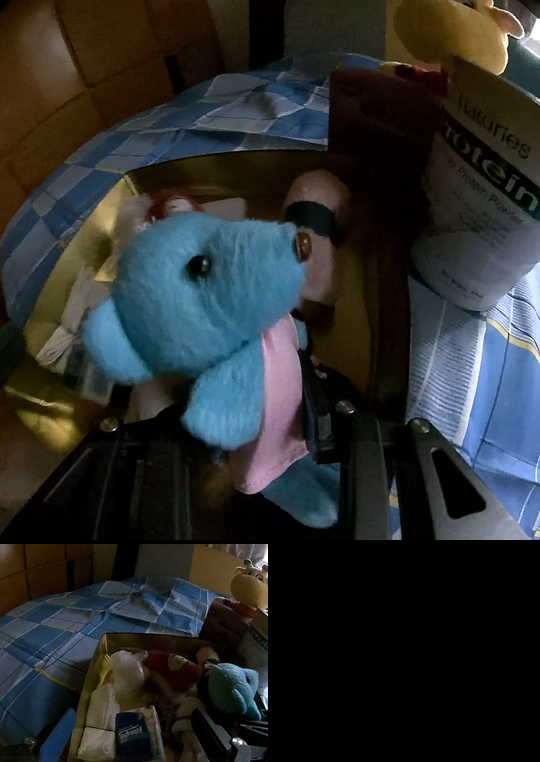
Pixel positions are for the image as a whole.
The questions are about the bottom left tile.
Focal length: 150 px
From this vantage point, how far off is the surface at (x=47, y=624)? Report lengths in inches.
The surface at (x=47, y=624) sits 17.1 in from the camera.

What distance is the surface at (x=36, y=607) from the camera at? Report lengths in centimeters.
The surface at (x=36, y=607) sits 56.0 cm from the camera.

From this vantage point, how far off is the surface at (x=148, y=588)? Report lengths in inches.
Looking through the camera, the surface at (x=148, y=588) is about 28.7 in away.

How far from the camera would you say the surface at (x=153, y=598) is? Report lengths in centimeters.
The surface at (x=153, y=598) lies at roughly 60.3 cm from the camera.

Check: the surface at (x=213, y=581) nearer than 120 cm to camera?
yes

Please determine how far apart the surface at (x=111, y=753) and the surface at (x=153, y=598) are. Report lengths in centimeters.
The distance of the surface at (x=111, y=753) from the surface at (x=153, y=598) is about 57.6 cm.

